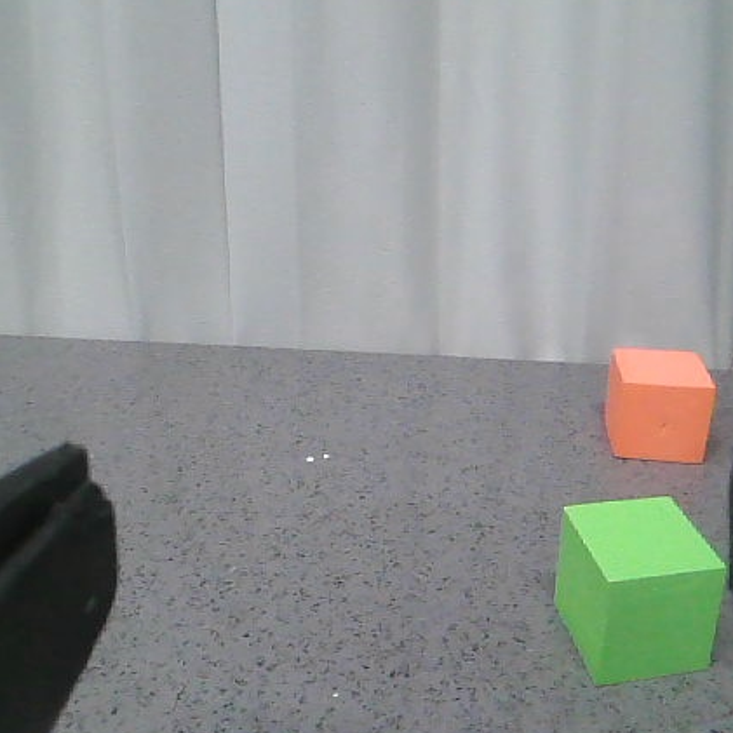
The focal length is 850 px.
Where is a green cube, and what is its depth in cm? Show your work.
Pixel: (641, 577)
Endpoints: (632, 501), (649, 676)
Apparent size = √((649 − 632)² + (676 − 501)²) = 176 px
Real size ≈ 8.4 cm
Distance = focal length × real size ÷ apparent size = 850 × 8.4 ÷ 176 = 40.6 cm
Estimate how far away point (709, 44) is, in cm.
66.1
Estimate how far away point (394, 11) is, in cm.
67.0
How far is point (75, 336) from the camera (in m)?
0.774
